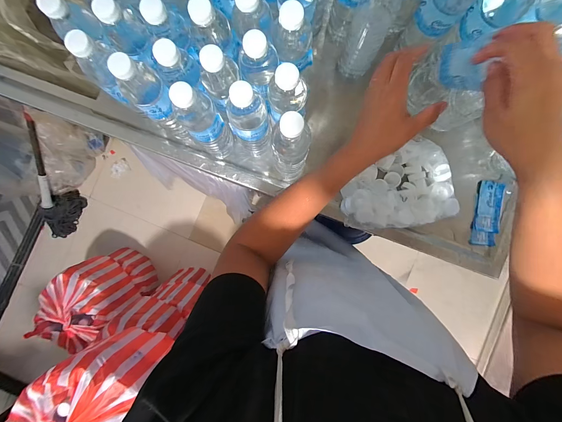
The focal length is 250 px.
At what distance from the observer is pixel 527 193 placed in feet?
0.876

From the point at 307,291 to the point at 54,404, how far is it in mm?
717

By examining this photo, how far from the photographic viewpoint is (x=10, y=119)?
1.156 meters

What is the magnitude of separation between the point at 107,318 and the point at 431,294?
1.603 meters

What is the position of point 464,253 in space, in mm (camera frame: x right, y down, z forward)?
(371, 86, 511)

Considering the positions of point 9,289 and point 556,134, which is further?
point 9,289

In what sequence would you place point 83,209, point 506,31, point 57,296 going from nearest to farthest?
point 506,31
point 57,296
point 83,209

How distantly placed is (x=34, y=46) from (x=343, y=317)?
36.08 inches

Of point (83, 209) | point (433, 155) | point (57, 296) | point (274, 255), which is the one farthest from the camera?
point (83, 209)

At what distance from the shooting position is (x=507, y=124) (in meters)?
0.248

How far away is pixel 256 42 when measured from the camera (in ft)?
1.067

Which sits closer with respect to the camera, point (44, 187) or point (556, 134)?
point (556, 134)

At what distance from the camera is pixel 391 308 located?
11.65 inches

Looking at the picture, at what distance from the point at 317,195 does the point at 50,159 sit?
157.9cm

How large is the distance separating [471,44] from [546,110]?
4.16 inches

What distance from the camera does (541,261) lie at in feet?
0.921

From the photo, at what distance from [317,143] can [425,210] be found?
0.249 m

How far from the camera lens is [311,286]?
31.9cm

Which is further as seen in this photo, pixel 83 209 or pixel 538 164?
pixel 83 209

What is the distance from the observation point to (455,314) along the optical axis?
1.326m

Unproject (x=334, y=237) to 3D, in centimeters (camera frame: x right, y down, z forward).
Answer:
(14.2, 7.2, 67.6)

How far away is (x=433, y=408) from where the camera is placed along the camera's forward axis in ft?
0.654

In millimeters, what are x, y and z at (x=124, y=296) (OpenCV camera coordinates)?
(-699, 379, 1127)
